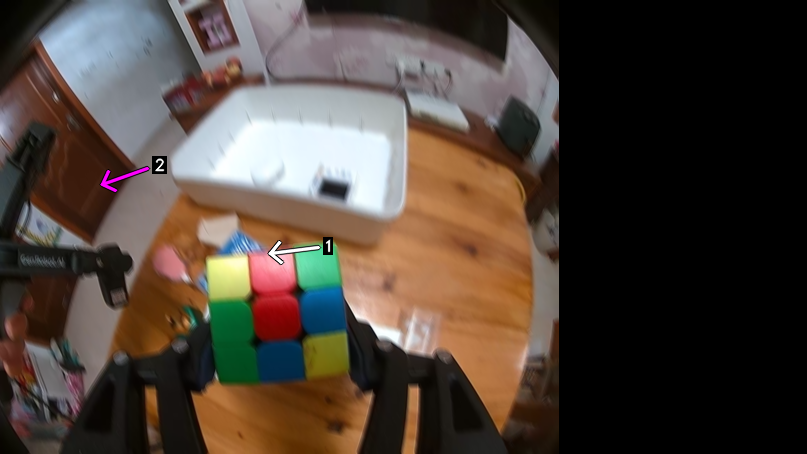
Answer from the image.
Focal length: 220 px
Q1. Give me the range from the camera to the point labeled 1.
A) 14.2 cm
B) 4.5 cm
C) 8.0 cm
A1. C

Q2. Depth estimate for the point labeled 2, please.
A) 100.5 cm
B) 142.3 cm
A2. B

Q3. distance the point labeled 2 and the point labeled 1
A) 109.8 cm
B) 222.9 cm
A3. B

